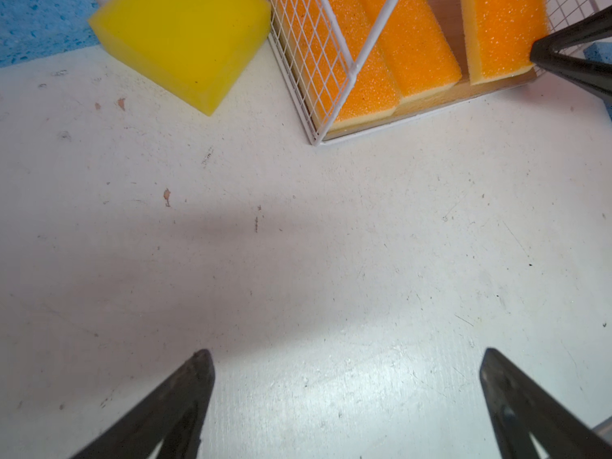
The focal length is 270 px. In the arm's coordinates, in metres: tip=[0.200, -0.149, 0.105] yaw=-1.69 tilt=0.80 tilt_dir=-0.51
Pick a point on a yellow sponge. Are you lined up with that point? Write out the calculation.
Yellow sponge: at (185, 26)
Where the gripper would land if lowered vertically: (289, 331)
Error right in the picture ~ -0.081 m
Error up in the picture ~ 0.179 m
Picture right, in the arm's axes = (cos(yaw), sin(yaw)) = (cos(-1.69), sin(-1.69)) = (-0.119, -0.993)
Picture up, in the arm's axes = (-sin(yaw), cos(yaw)) = (0.993, -0.119)
Move = error right * picture right + error up * picture up = -0.081 * (-0.119, -0.993) + 0.179 * (0.993, -0.119) = (0.187, 0.059) m
Target = tip + move = (0.200, -0.149) + (0.187, 0.059) = (0.387, -0.090) m
Length of the move = sqrt(0.187**2 + 0.059**2) = 0.196 m
Lined up (within 0.02 m)? 0.196 >= 0.02, so no
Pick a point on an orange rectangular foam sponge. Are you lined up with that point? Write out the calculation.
Orange rectangular foam sponge: at (504, 1)
Where the gripper would land if lowered vertically: (289, 331)
Error right in the picture ~ 0.143 m
Error up in the picture ~ 0.233 m
Picture right, in the arm's axes = (cos(yaw), sin(yaw)) = (cos(-1.69), sin(-1.69)) = (-0.119, -0.993)
Picture up, in the arm's axes = (-sin(yaw), cos(yaw)) = (0.993, -0.119)
Move = error right * picture right + error up * picture up = 0.143 * (-0.119, -0.993) + 0.233 * (0.993, -0.119) = (0.214, -0.170) m
Target = tip + move = (0.200, -0.149) + (0.214, -0.170) = (0.414, -0.319) m
Length of the move = sqrt(0.214**2 + (-0.170)**2) = 0.273 m
Lined up (within 0.02 m)? 0.273 >= 0.02, so no
